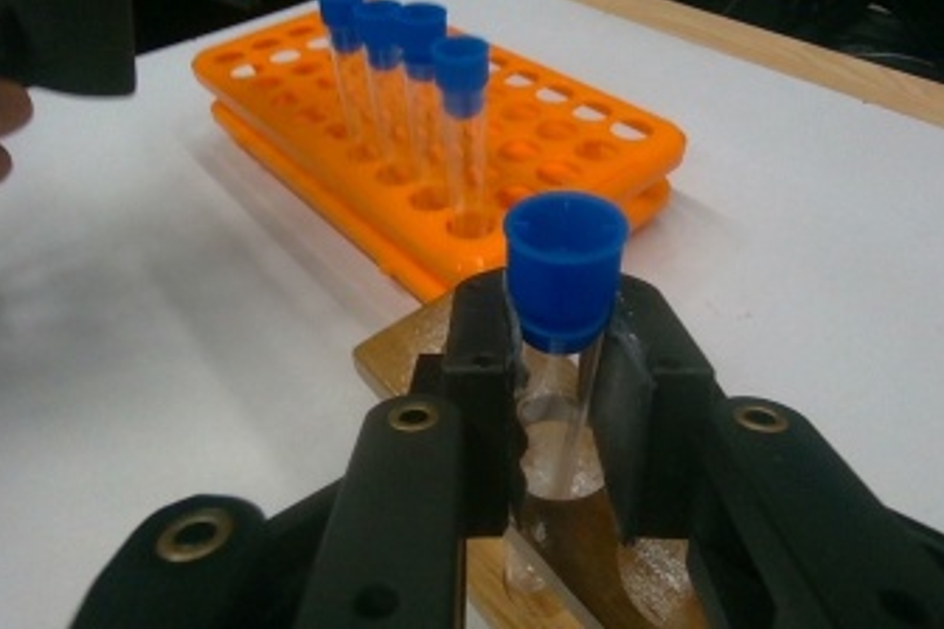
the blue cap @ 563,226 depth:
70 mm.
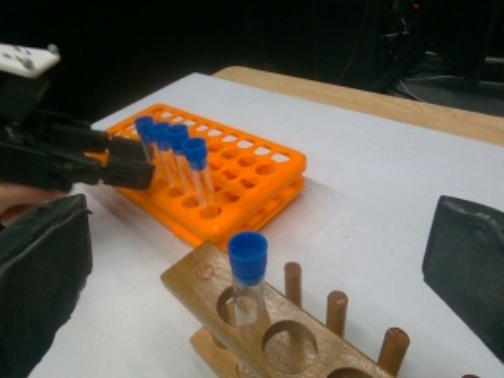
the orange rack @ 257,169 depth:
309 mm.
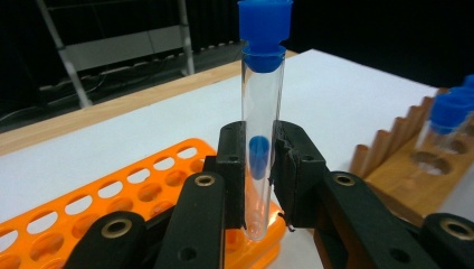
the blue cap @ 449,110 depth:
132 mm.
